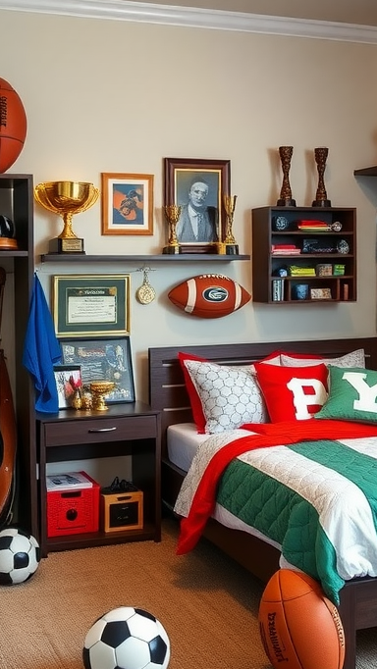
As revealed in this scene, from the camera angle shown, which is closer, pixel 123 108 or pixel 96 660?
pixel 96 660

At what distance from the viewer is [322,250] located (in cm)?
472

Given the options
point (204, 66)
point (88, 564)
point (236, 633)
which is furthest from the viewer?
point (204, 66)

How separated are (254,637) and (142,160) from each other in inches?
98.2

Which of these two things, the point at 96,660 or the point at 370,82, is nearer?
the point at 96,660

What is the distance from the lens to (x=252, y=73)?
4.73m

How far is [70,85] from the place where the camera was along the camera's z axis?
172 inches

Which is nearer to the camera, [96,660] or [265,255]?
[96,660]

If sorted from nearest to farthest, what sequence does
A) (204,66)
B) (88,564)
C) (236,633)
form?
(236,633), (88,564), (204,66)

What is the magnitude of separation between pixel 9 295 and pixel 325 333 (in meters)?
1.82

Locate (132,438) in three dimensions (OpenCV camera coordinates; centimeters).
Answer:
(-27, 50, 413)

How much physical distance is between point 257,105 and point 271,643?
3.04m

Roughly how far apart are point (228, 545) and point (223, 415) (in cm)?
74

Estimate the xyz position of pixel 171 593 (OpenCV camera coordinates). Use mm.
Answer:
(-70, 1067, 3550)

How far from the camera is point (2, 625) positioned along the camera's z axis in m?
3.26

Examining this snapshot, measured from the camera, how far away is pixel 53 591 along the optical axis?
3602 millimetres

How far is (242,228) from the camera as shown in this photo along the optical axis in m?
4.75

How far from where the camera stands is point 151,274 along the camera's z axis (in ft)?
15.0

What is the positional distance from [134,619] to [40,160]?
8.20 ft

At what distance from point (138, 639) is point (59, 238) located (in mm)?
2210

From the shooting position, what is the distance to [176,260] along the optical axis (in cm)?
451

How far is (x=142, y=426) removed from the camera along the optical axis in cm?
415

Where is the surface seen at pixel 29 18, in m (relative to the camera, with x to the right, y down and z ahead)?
(-0.78, -1.57, 4.29)
